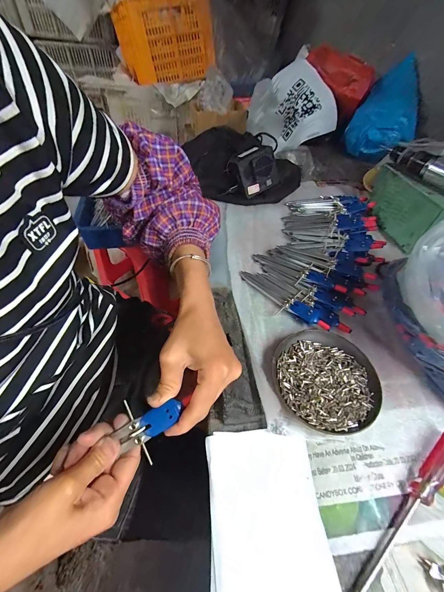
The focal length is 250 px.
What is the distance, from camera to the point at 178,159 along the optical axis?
1.017ft

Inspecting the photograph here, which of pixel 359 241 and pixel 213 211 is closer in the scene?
pixel 213 211

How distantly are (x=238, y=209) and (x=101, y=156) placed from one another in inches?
12.54

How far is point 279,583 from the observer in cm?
19.6

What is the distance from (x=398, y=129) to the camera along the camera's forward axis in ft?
2.132

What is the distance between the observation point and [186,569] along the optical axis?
2.163 ft

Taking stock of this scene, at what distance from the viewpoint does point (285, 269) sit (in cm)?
40.5

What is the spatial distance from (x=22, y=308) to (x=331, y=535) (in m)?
0.321

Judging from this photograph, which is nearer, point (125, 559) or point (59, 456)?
point (59, 456)

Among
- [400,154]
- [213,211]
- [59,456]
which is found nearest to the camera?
[59,456]

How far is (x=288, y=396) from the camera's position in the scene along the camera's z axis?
0.898 feet

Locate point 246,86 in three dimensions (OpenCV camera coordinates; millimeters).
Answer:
(102, -883, 1070)

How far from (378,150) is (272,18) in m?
0.993

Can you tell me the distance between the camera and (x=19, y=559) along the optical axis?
167 mm

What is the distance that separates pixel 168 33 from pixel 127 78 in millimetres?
271

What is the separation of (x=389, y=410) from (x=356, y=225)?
29.5 centimetres

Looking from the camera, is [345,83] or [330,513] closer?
[330,513]

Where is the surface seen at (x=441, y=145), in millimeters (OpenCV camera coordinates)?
(472, -324, 546)

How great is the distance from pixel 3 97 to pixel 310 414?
0.350m

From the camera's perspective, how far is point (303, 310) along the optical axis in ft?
1.147

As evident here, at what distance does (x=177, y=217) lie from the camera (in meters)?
0.306

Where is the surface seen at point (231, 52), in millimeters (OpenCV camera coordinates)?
(41, -1029, 1073)

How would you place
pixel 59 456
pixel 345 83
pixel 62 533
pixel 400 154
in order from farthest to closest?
pixel 345 83
pixel 400 154
pixel 59 456
pixel 62 533
